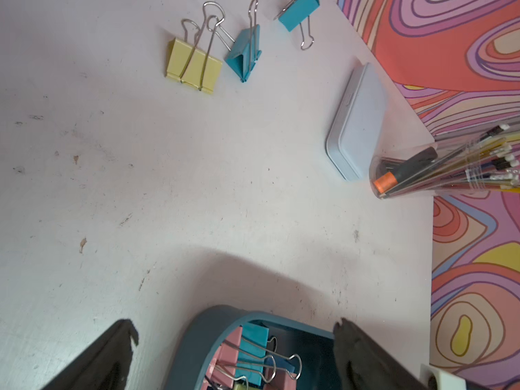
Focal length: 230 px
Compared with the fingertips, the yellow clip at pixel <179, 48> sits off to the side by 4.8 cm left.
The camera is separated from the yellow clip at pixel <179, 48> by 21.2 cm.
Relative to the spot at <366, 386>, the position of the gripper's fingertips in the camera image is higher.
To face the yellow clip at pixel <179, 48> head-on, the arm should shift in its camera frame up.
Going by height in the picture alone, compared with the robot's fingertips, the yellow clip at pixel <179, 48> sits higher.
